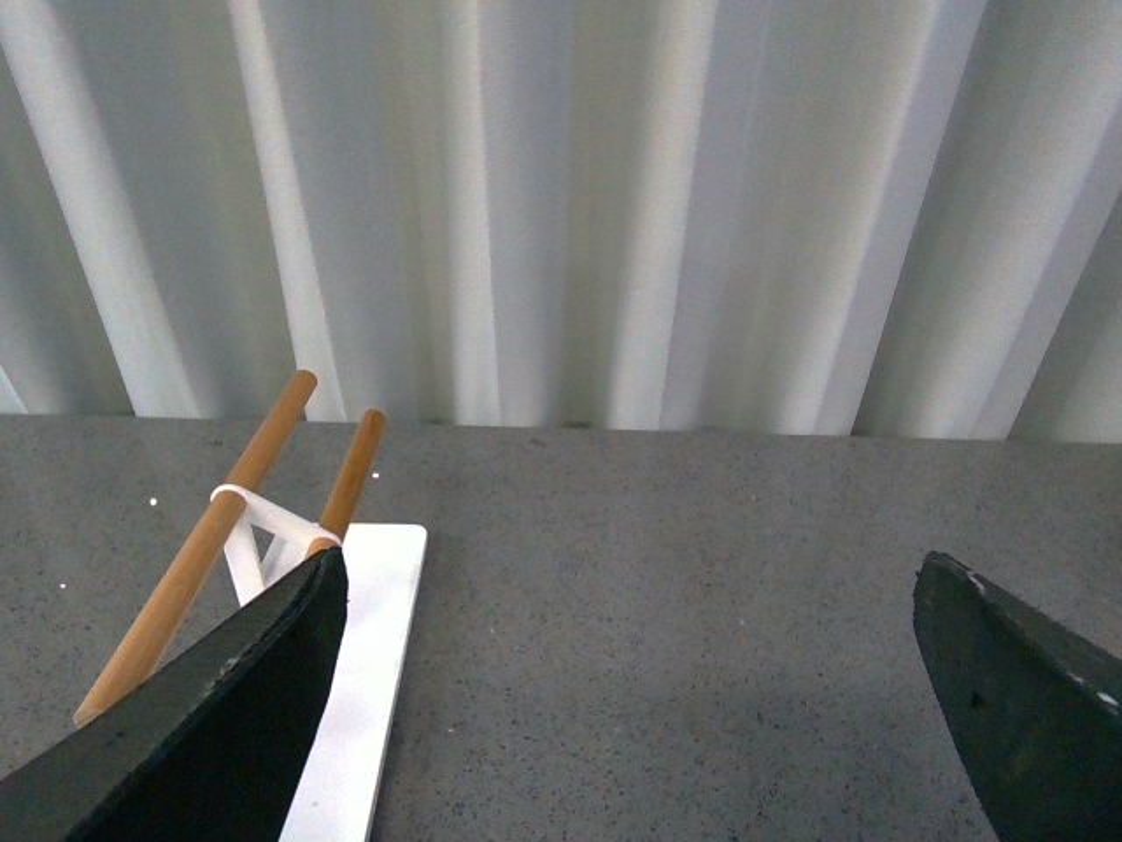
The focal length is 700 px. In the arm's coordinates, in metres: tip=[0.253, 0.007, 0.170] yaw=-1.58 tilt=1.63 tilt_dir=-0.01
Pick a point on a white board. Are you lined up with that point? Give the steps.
White board: at (377, 667)
Going straight down, the gripper lands: below the image
Offset right in the image: about -0.108 m
Offset up in the image: about 0.224 m
Image right, in the arm's axes = (cos(yaw), sin(yaw)) = (cos(-1.58), sin(-1.58)) = (-0.009, -1.000)
Image up, in the arm's axes = (-sin(yaw), cos(yaw)) = (1.000, -0.009)
Move = offset right * image right + offset up * image up = -0.108 * (-0.009, -1.000) + 0.224 * (1.000, -0.009) = (0.225, 0.106) m
Goal = tip + move = (0.253, 0.007) + (0.225, 0.106) = (0.478, 0.113) m
Distance to move = sqrt(0.225^2 + 0.106^2) = 0.249 m
Lined up (within 0.02 m)? 0.249 >= 0.02, so no
